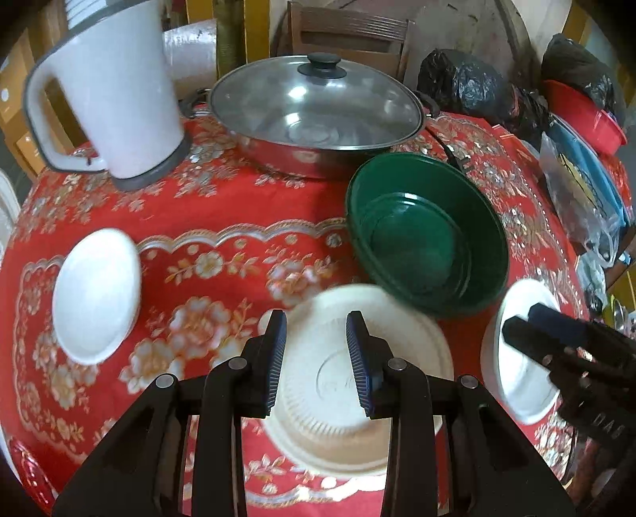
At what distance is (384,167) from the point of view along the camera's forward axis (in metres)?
0.229

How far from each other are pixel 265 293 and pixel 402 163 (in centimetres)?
19.1

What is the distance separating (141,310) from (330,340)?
0.185 metres

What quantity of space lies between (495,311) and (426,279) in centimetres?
10.5

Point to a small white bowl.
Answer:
(95,294)

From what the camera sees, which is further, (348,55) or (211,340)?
(348,55)

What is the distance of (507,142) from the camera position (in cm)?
42.3

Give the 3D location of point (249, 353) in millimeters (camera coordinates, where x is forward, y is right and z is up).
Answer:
(85, -25, -35)

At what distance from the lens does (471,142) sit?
1.229 feet

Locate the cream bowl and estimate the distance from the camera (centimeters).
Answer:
(350,402), 18.1 centimeters

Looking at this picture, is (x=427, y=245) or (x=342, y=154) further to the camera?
(x=427, y=245)

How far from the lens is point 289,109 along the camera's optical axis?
12.47 inches

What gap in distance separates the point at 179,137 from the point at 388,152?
0.266 m

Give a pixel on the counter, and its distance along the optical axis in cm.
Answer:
[223, 215], 24.8 cm

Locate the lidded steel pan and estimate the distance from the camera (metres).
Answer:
[318, 115], 0.327 metres

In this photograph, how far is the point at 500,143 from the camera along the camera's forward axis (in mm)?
404

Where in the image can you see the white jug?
(115, 96)

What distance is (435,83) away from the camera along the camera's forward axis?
476 millimetres

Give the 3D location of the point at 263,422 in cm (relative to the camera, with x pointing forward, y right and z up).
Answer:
(13.4, -3.4, -10.6)

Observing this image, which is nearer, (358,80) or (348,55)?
(358,80)

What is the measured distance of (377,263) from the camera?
0.558 feet

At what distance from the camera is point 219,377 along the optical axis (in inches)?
2.68
